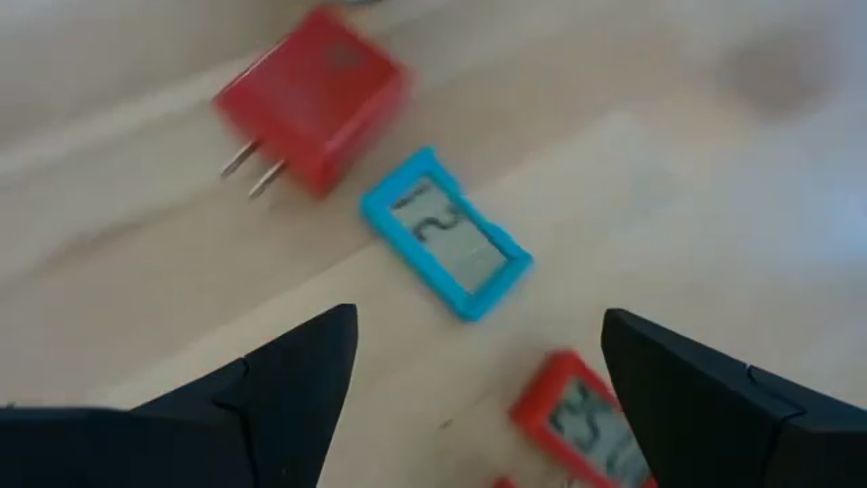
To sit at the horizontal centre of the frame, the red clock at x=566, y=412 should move left.
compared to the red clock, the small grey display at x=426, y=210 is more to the left in this shot.
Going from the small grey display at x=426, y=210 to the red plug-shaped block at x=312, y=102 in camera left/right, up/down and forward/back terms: 3.9 centimeters to the left, 3.7 centimeters up and 1.6 centimeters back.
